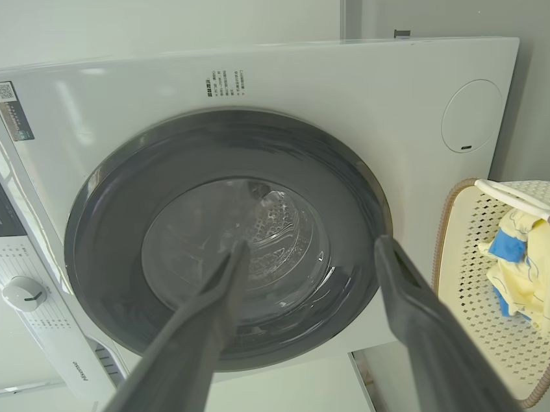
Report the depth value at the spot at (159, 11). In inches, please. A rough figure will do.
35 in.
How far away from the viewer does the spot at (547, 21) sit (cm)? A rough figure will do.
40 cm.
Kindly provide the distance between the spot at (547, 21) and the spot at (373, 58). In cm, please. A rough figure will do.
26 cm.
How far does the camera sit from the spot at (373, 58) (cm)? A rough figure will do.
41 cm.
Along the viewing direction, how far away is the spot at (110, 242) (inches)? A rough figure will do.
18 in.
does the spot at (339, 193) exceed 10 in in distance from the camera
Yes.
